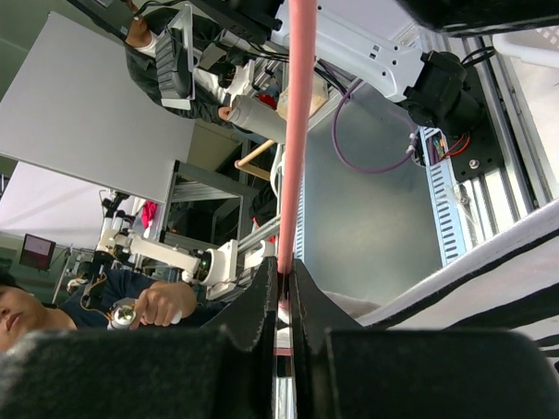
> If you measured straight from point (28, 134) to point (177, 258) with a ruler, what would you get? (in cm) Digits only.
136.4
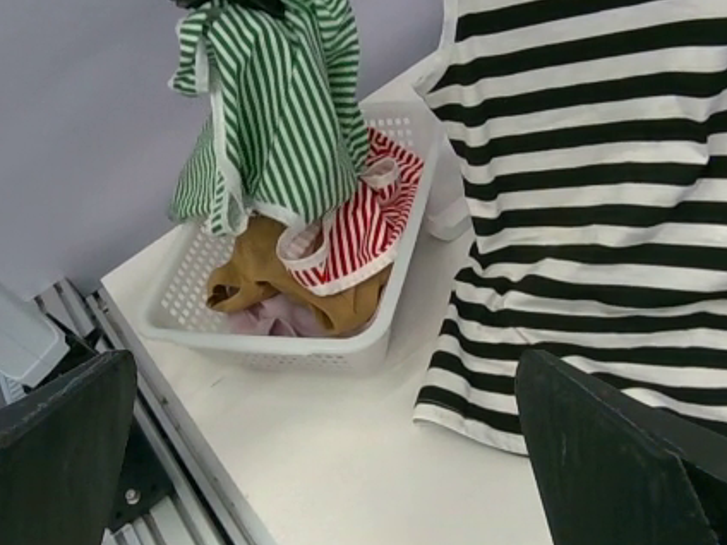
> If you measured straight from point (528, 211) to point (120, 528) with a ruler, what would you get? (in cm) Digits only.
48.7
